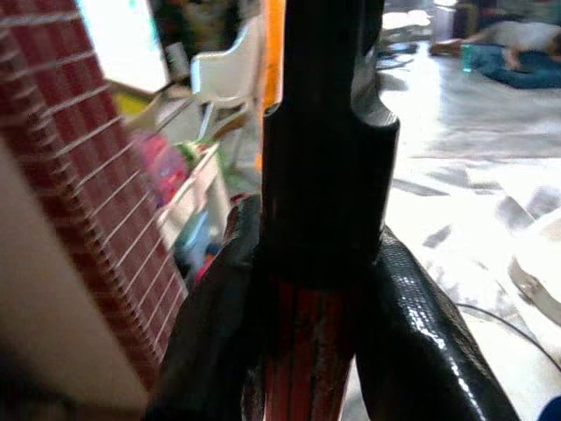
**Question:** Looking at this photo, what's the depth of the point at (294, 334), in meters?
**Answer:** I'd estimate 0.070 meters.

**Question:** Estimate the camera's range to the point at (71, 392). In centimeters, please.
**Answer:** Approximately 85.1 centimeters.

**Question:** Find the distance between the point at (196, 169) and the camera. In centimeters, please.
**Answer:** About 99.8 centimeters.

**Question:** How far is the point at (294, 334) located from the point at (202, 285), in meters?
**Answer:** I'd say 0.021 meters.

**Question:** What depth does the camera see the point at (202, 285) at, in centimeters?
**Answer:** Close to 6.2 centimeters.

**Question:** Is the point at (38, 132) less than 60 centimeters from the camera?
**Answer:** Yes.

